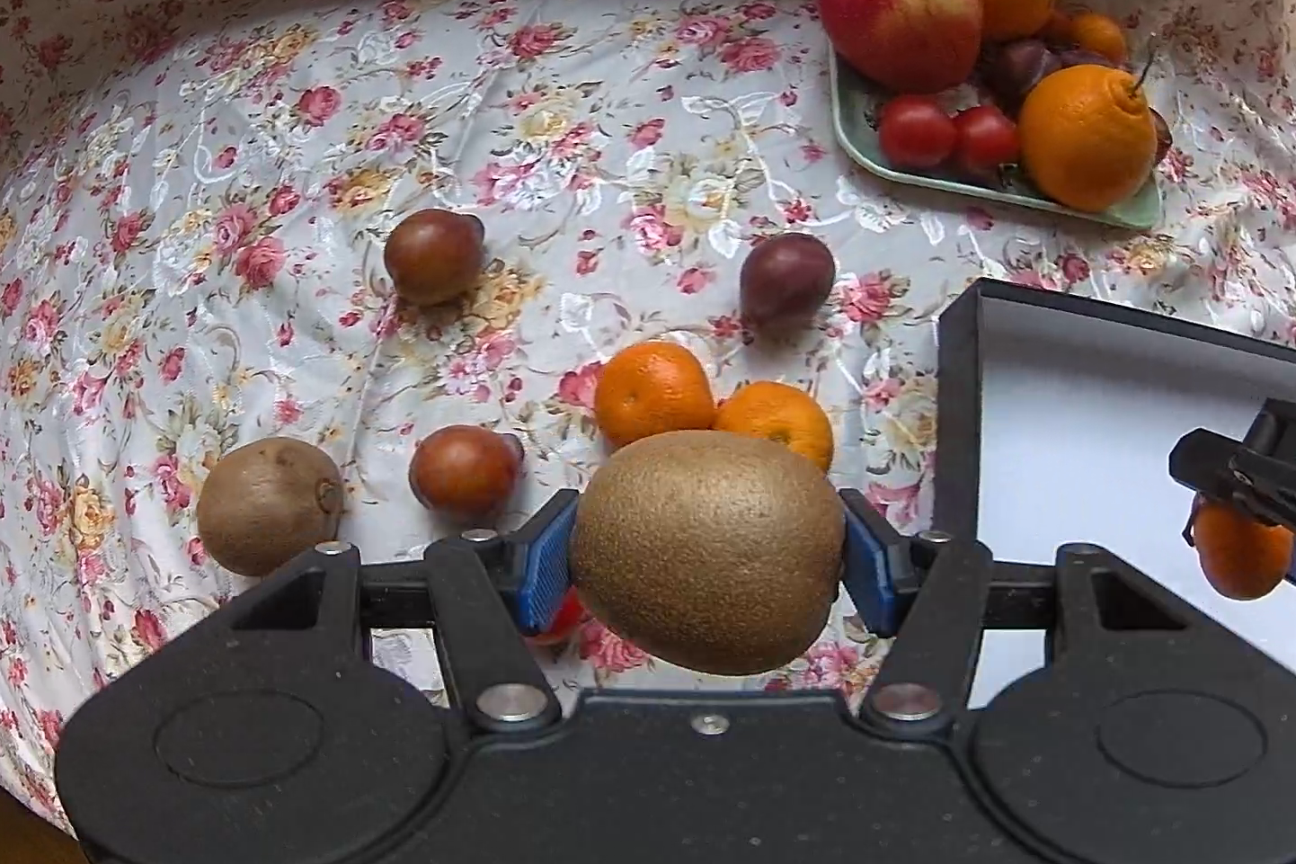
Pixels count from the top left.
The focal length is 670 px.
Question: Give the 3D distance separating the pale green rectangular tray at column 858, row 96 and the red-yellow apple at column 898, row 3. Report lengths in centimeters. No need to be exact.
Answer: Just about 6 centimeters.

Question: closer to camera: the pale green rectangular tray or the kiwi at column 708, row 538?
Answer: The kiwi, by the look of it.

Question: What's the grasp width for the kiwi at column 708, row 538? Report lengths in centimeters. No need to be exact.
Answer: Probably around 5 centimeters.

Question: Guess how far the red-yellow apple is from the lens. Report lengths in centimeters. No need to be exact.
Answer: Maybe 24 centimeters.

